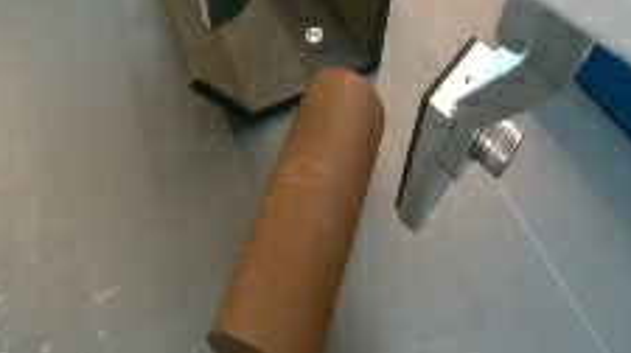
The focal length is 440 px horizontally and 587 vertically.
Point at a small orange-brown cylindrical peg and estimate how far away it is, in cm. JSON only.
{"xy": [270, 323], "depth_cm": 14.5}
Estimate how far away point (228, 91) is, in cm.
21.4
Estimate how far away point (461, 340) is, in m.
0.18
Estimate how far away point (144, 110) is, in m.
0.24
